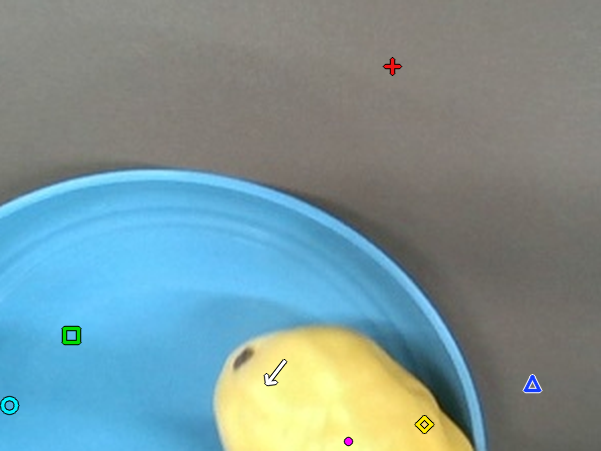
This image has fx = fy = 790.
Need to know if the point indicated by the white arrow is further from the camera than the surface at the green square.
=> Nope
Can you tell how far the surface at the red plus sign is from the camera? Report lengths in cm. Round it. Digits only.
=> 24
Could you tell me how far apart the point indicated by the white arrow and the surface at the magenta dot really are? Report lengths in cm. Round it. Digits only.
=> 3
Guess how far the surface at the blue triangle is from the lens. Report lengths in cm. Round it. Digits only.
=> 26
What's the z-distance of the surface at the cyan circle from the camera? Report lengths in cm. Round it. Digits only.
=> 25
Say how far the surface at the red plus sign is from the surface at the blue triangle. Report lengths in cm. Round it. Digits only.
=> 12
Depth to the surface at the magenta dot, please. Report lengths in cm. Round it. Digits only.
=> 21
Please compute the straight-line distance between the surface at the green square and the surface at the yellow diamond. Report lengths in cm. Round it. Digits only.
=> 12
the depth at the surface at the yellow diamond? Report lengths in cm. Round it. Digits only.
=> 22
